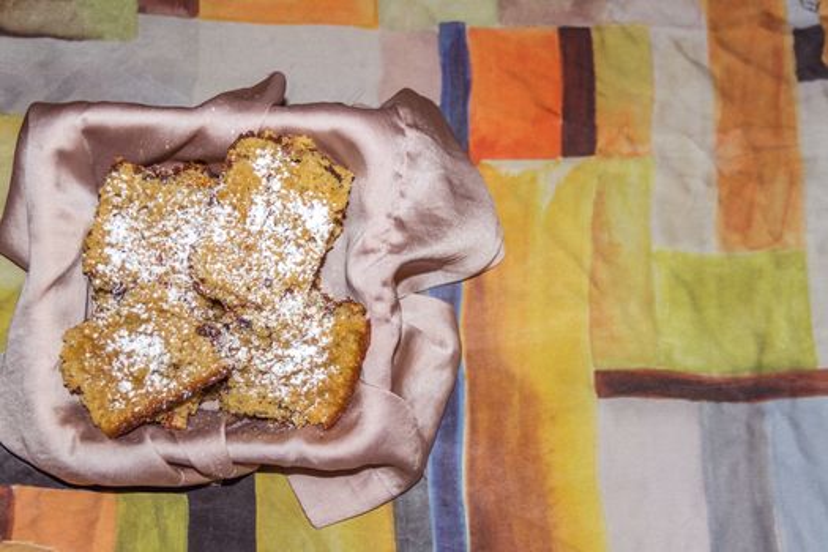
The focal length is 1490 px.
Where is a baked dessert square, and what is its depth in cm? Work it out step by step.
Pixel: (138, 361)
Endpoints: (65, 382), (212, 343)
Span in the image = sqrt((212 - 65)^2 + (382 - 343)^2) = 152 px
True span: about 7.0 cm
Distance = focal length * true span / span in the image = 1490 * 7.0 / 152 = 68.6 cm
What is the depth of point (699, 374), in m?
0.77
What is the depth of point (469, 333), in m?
0.77
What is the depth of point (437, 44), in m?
0.80
